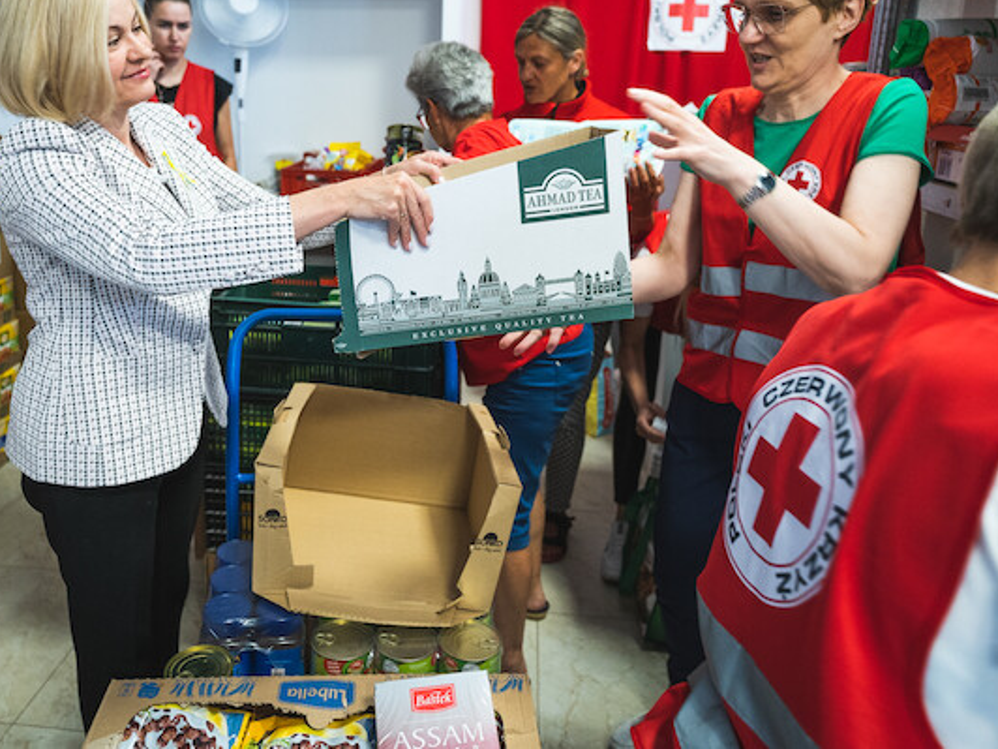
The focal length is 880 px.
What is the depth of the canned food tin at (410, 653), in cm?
160.5
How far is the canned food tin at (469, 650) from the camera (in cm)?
161.5
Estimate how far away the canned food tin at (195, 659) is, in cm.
159.9
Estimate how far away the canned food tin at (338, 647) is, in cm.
162.2
